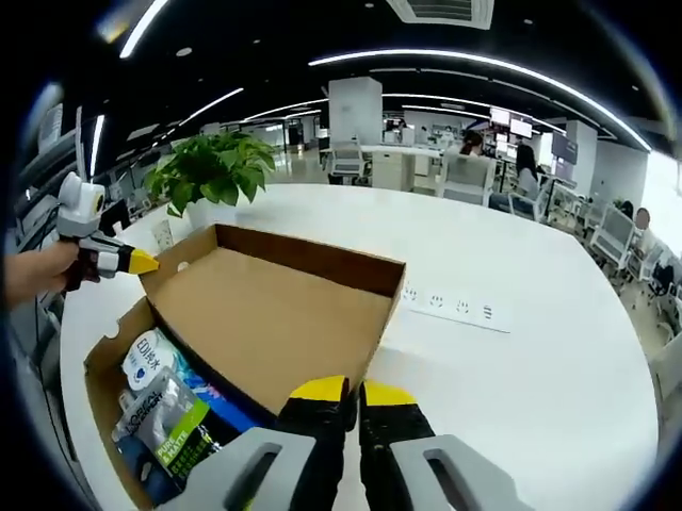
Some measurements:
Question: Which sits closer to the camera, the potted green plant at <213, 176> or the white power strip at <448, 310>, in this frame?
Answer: white power strip

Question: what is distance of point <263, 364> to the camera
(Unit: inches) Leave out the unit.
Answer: 6

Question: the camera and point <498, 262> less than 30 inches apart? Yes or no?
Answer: yes

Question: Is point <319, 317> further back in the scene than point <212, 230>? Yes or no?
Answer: no

